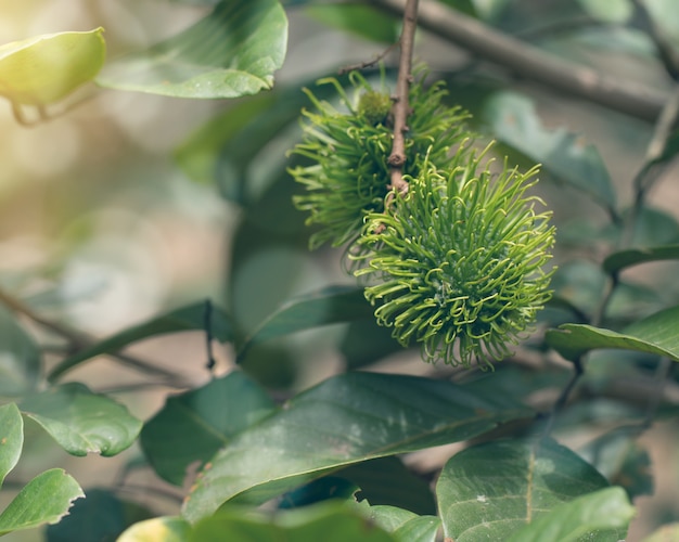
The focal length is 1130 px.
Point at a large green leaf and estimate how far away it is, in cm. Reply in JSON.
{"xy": [343, 435], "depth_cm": 31.6}
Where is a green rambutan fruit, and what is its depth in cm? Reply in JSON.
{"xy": [459, 259], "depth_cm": 29.7}
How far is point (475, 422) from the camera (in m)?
0.326
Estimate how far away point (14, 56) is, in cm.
29.7
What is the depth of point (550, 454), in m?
0.317
